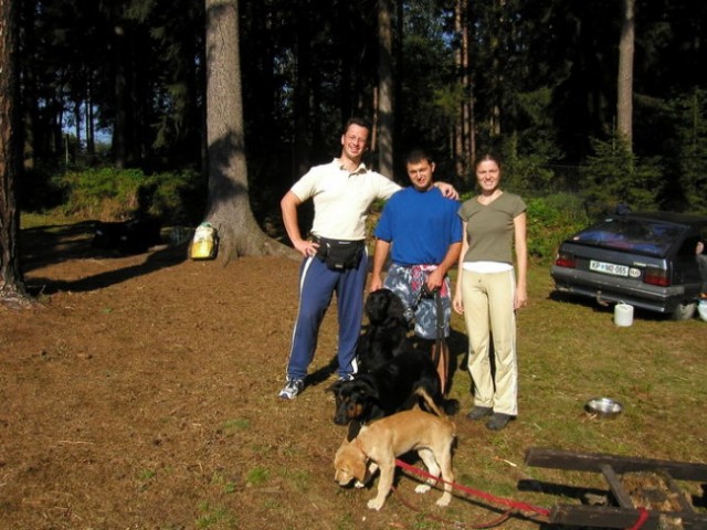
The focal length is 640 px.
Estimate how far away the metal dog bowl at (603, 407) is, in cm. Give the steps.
Edge pixels: (584, 407), (622, 407)
Actual span ≈ 30.2 cm
Span in the image = 622 - 584 = 38 px
Depth = focal length * actual span / span in the image = 640 * 30.2 / 38 = 508.6 cm
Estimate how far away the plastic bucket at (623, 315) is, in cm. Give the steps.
Edge pixels: (623, 302), (623, 327)
Actual span ≈ 31.6 cm
Span in the image = 327 - 302 = 25 px
Depth = focal length * actual span / span in the image = 640 * 31.6 / 25 = 809.0 cm
